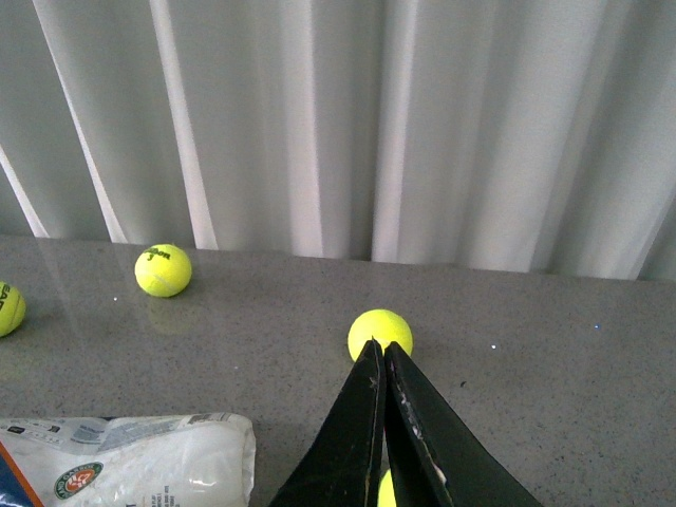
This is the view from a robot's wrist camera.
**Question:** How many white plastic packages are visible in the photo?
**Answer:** There is one white plastic package visible.

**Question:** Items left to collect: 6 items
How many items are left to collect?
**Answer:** There are 6 items left to collect.

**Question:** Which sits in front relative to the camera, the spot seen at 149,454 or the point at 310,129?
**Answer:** the spot seen at 149,454

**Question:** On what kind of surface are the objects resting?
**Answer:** A dark grey, speckled surface.

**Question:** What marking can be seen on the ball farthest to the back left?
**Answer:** The ball bears dark printed lettering.

